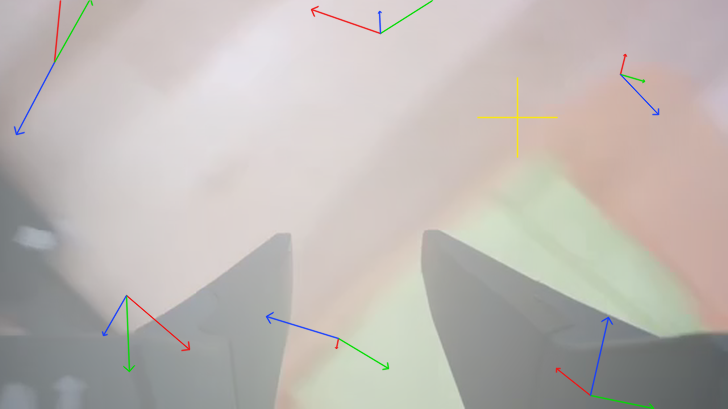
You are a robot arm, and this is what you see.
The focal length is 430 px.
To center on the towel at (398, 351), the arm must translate right.
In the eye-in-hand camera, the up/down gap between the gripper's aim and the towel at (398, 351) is 11.2 centimetres down.
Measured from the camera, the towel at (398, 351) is 23.0 centimetres away.
